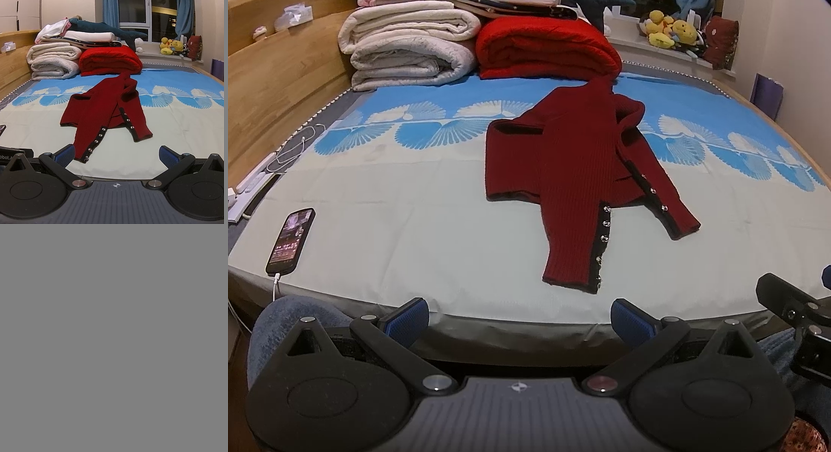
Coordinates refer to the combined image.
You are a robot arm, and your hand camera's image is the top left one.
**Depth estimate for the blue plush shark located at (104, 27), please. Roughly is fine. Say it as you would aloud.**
one thousand seventy-six millimetres

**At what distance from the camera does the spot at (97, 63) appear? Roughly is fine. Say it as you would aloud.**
one thousand fifty-six millimetres

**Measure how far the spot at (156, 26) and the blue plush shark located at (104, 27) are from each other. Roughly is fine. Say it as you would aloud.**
one thousand three hundred ninety-four millimetres

